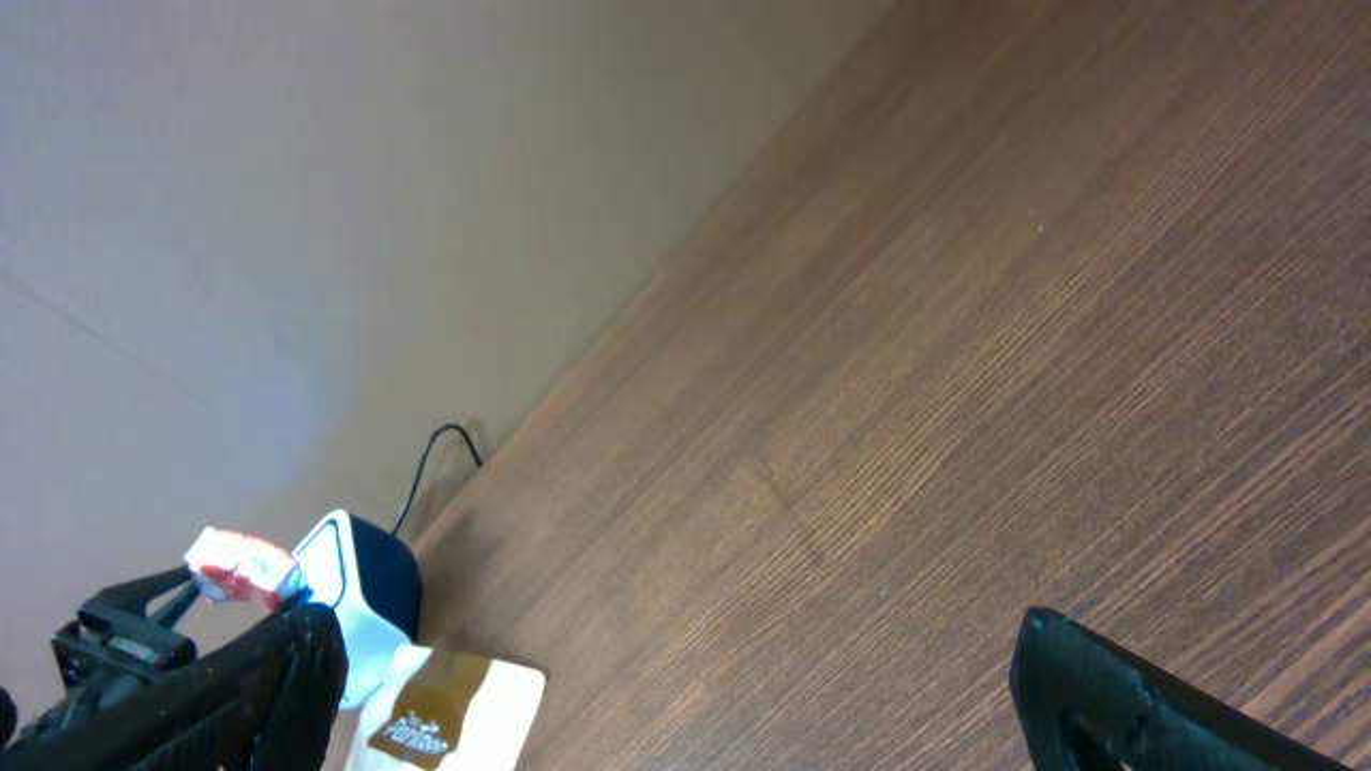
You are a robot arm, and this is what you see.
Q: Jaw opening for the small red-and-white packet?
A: Approx. 1.7 inches
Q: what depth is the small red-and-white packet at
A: Approx. 17.5 inches
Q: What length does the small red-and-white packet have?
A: Approx. 3.0 inches
